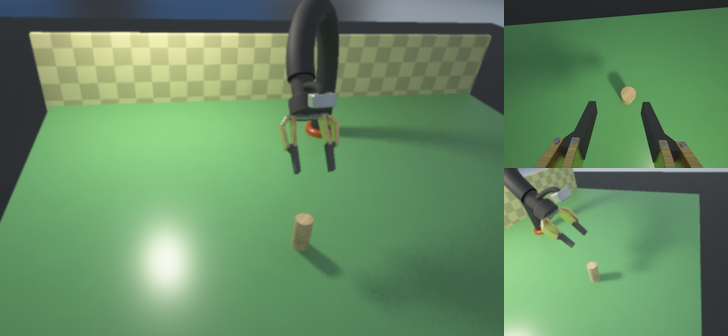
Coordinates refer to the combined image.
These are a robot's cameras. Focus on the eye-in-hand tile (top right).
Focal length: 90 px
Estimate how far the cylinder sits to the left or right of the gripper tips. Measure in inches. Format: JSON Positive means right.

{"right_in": 0.8}

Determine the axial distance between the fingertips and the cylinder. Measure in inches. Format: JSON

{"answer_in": 3.3}

